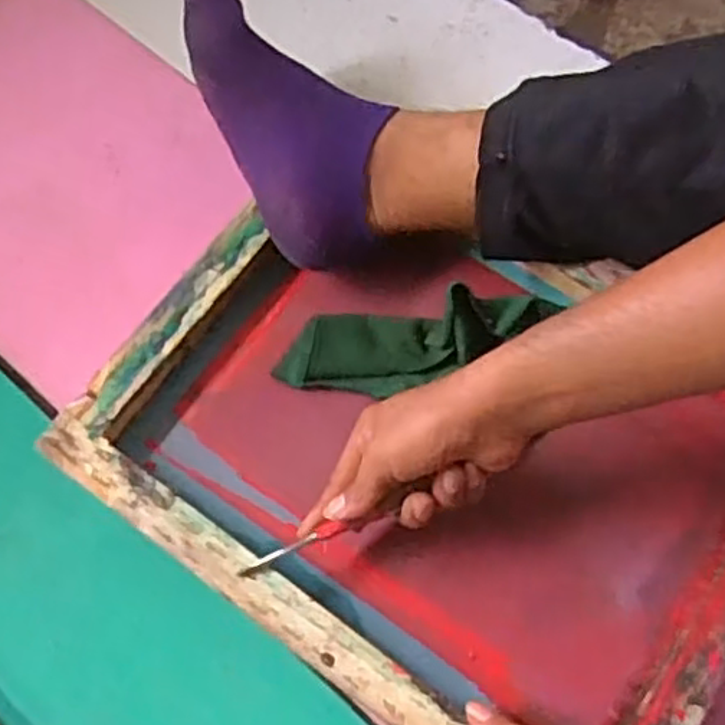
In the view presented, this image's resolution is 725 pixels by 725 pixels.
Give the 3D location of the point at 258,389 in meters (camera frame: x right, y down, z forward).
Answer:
(-0.077, 0.020, 0.645)

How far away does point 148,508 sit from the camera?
1.941 feet

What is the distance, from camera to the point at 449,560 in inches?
23.39

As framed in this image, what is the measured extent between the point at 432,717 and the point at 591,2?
0.604 metres

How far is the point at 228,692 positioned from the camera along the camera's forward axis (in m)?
0.582

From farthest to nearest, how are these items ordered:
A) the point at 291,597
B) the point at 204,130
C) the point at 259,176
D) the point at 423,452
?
the point at 204,130 > the point at 259,176 > the point at 291,597 > the point at 423,452

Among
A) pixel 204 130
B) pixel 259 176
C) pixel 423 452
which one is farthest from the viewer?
pixel 204 130

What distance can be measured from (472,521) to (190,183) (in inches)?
14.21

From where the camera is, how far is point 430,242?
0.633 m

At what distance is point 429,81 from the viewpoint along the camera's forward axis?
2.462 feet

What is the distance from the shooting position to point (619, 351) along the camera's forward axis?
47.2 cm

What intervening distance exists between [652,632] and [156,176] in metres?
0.519

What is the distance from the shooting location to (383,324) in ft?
2.125

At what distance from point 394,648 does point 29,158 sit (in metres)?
0.495

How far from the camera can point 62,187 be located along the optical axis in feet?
2.393

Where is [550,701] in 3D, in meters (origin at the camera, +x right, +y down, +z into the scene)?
(0.123, 0.222, 0.563)

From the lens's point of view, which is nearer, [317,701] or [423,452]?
[423,452]

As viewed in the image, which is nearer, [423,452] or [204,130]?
[423,452]

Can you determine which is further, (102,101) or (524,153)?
(102,101)

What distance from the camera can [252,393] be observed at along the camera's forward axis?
2.111 feet

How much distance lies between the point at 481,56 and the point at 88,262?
1.233 ft

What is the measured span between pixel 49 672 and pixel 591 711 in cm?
35.7

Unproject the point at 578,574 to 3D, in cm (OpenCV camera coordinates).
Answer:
(14.7, 14.4, 58.4)
